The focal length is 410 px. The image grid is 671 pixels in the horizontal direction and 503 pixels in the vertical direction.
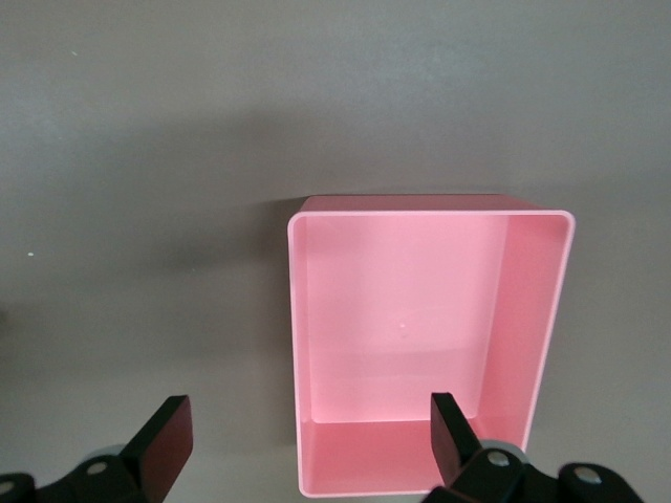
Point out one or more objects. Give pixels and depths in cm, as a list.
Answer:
- pink bin (420, 313): 47.5 cm

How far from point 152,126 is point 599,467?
421mm

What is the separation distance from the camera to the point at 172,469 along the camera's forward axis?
0.132 m

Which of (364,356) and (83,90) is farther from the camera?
(364,356)

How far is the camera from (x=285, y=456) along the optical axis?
543mm

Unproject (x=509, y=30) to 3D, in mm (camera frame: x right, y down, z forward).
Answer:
(159, -206, 373)

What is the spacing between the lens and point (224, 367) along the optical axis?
1.611ft

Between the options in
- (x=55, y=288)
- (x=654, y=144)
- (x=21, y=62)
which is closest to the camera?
(x=21, y=62)

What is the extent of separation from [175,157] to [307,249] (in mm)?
163

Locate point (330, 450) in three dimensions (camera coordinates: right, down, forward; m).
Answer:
(-0.009, 0.241, 0.493)

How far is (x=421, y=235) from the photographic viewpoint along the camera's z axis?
44.1 centimetres

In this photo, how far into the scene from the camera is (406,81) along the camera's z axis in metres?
0.386

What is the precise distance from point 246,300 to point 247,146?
0.171 metres

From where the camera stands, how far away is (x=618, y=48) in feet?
1.250

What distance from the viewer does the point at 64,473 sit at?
0.539 meters

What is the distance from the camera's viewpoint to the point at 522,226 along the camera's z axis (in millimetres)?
408

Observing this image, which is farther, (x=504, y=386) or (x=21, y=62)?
(x=504, y=386)

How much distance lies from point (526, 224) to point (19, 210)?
51.8cm
